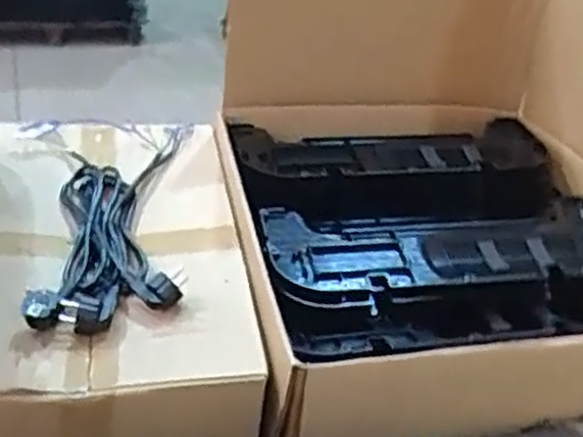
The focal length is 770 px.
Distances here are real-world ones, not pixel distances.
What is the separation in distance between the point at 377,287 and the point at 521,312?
0.608 feet

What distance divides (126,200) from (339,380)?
41.8cm

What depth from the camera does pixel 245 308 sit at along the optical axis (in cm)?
82.9

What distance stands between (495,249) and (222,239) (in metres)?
0.372

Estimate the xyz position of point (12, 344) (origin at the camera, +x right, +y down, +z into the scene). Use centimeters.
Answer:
(-27.2, 12.3, 74.9)

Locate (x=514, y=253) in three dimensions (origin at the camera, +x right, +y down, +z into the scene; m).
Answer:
(0.295, 0.047, 1.014)

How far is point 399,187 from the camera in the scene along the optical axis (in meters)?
1.088

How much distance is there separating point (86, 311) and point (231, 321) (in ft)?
0.492

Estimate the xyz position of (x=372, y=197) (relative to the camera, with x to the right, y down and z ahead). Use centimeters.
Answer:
(11.4, -3.0, 108.1)

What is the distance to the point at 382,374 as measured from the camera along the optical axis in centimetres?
74.6

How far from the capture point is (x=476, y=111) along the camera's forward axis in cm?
126.6

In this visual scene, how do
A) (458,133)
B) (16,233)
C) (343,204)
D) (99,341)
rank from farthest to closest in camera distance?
(458,133) > (343,204) > (16,233) > (99,341)

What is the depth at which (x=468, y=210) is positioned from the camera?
3.485 ft

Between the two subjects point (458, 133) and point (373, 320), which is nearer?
point (373, 320)

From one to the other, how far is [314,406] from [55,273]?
33.1cm

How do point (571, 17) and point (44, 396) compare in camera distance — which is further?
point (571, 17)

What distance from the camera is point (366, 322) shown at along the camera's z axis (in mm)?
920

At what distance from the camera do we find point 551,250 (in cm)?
100.9

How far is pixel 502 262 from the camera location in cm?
100.8

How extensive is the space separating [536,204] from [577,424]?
0.370m

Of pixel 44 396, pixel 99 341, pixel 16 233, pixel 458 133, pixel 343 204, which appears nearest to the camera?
pixel 44 396

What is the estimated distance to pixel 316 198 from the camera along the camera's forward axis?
3.517ft
